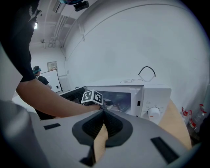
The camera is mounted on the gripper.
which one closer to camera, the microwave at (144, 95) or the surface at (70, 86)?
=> the microwave at (144, 95)
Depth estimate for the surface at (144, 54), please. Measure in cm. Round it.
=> 44 cm
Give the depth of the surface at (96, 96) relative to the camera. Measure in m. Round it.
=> 0.23 m
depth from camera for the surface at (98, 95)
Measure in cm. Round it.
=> 24 cm
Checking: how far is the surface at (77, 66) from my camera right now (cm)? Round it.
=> 128 cm
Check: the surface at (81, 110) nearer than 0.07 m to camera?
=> no
